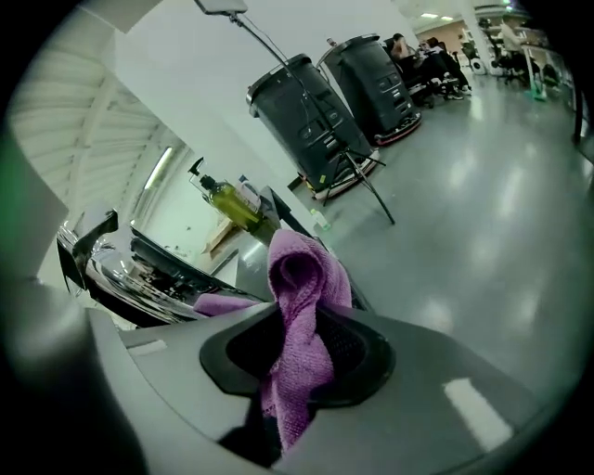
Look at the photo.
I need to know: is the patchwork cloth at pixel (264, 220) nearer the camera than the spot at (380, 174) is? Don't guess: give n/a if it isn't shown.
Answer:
n/a
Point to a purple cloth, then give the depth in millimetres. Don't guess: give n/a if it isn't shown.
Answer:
(302, 305), 97 mm
